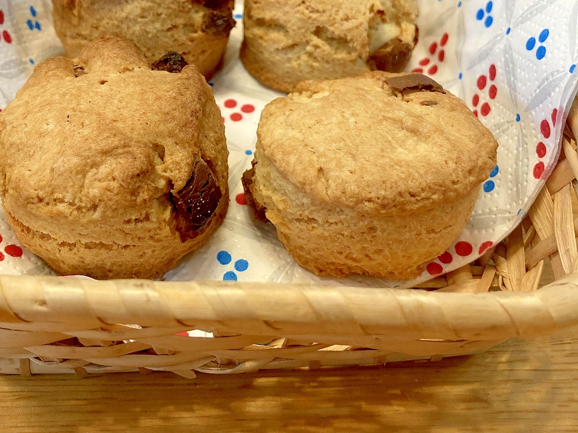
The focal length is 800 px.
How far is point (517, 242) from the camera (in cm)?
21.0
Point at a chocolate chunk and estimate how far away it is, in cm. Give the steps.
Location: (197, 199)
Edge pixels: (183, 240), (206, 163)
Size in the image = sqrt((206 - 183)^2 + (240 - 163)^2) = 80 px
Actual size ≈ 1.9 cm
Depth = focal length * actual size / size in the image = 800 * 1.9 / 80 = 19.0 cm
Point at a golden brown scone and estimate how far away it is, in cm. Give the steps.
Location: (369, 172)
Edge pixels: (244, 186), (495, 157)
Size in the image = sqrt((495 - 244)^2 + (186 - 157)^2) = 253 px
Actual size ≈ 6.1 cm
Depth = focal length * actual size / size in the image = 800 * 6.1 / 253 = 19.3 cm
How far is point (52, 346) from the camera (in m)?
0.18
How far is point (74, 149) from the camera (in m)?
0.18
